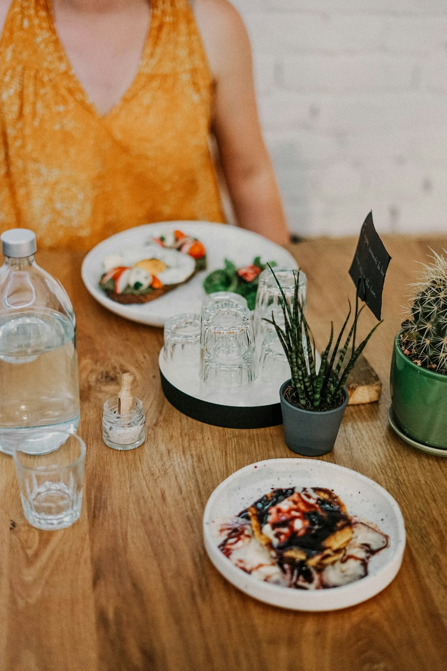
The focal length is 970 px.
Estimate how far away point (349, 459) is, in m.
0.96
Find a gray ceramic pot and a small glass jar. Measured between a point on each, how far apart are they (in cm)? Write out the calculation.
Gray ceramic pot: at (310, 427), depth ≈ 93.5 cm
Small glass jar: at (123, 425), depth ≈ 95.2 cm
Gap in the image plane ≈ 18.1 cm
Depth gap = 95.2 − 93.5 = 1.7 cm
Distance = √(gap in the image plane² + depth gap²) = √(18.1² + 1.7²) = 18.2 cm
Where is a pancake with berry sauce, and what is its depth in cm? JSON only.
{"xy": [301, 539], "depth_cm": 82.5}
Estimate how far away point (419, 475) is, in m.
0.94
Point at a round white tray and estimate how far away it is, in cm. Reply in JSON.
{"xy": [221, 401], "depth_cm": 98.6}
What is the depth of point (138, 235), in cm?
137.7
